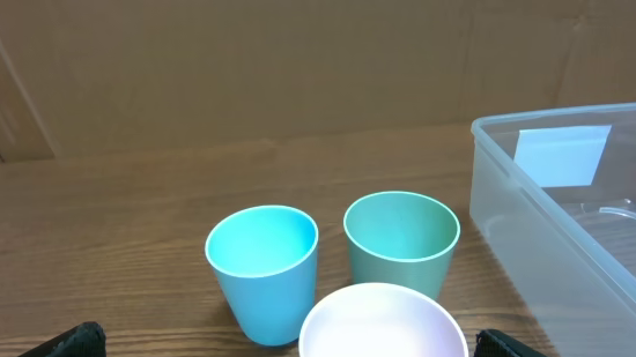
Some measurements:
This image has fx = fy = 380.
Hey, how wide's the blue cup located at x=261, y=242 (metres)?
Somewhere near 0.064 m.
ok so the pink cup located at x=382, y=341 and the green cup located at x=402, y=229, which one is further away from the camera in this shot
Probably the green cup.
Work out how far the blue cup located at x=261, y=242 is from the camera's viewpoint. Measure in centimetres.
Roughly 29.0 cm from the viewpoint.
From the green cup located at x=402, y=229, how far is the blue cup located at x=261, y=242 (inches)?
About 4.3 in apart.
